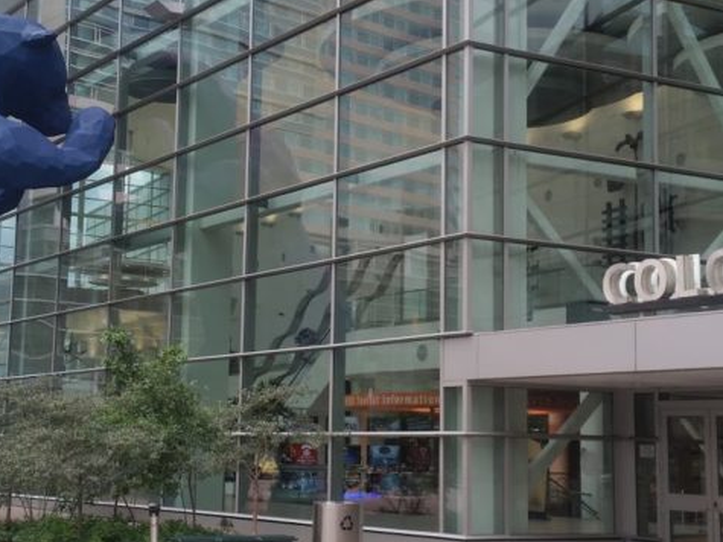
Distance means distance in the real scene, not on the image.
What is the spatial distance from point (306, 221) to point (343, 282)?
155cm

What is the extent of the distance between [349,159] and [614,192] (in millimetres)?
4003

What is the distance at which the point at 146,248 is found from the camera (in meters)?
26.0

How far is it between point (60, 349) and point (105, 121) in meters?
8.22

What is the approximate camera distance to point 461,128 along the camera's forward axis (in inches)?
721

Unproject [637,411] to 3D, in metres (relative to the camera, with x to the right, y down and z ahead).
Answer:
(3.81, 1.94, 18.83)

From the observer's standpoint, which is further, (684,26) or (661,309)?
(684,26)

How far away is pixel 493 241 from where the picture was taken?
18.2 metres

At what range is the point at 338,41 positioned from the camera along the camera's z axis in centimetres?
2113

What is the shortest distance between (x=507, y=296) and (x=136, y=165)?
10.9m

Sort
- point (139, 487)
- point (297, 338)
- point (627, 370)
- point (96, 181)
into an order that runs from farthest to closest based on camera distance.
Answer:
point (96, 181), point (297, 338), point (139, 487), point (627, 370)

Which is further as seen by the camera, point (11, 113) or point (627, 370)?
point (11, 113)

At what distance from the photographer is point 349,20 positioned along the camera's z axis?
20953 millimetres

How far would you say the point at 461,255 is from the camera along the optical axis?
59.0 ft

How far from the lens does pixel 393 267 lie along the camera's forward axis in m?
19.3

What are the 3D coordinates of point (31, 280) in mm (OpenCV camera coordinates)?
(-7393, 220, 30453)

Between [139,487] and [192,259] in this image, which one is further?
[192,259]

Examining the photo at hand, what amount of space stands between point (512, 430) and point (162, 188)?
1027cm

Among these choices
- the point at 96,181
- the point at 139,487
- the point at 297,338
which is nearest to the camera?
the point at 139,487

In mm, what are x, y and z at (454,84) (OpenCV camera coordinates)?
(1270, -2550, 18583)

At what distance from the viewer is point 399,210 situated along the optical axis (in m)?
19.3

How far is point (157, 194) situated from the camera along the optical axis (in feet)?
84.8

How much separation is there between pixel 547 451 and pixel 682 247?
152 inches
